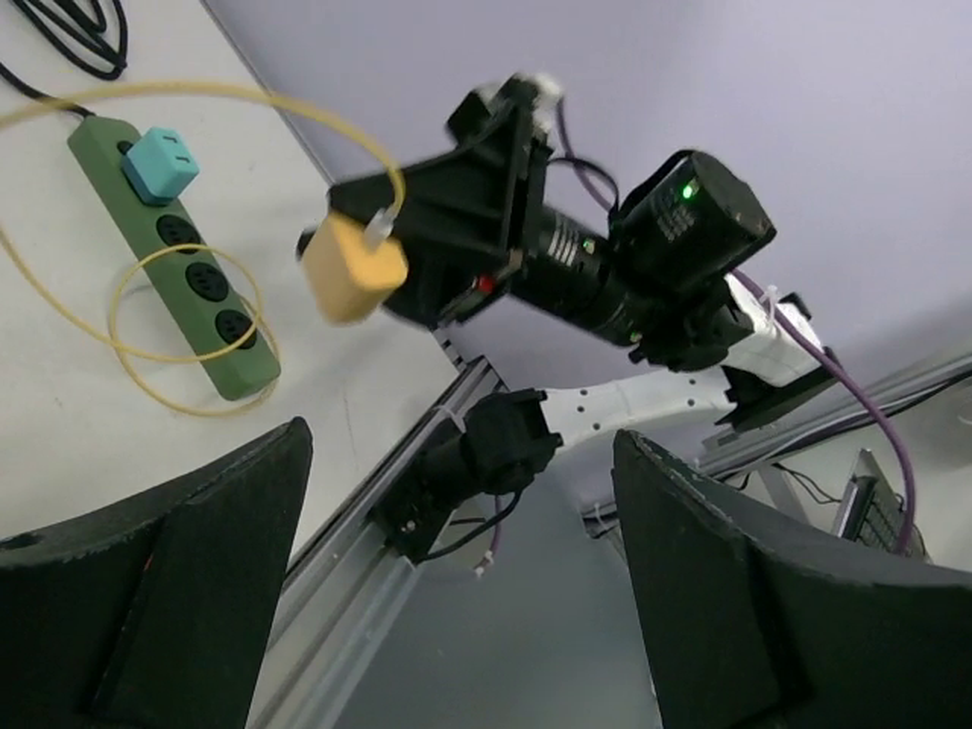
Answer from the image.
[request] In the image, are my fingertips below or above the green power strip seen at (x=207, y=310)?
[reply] below
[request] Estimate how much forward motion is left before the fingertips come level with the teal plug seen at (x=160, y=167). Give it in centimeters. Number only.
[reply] 31.4
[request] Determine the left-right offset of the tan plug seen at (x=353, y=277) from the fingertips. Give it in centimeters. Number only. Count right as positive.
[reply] -4.7
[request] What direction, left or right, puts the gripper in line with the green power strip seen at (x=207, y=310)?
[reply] left
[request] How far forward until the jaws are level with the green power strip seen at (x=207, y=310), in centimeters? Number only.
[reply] 24.6
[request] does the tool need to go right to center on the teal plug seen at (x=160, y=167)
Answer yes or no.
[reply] no
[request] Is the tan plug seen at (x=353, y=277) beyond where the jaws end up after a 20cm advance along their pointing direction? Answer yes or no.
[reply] no
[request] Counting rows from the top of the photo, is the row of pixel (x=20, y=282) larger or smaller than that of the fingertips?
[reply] smaller
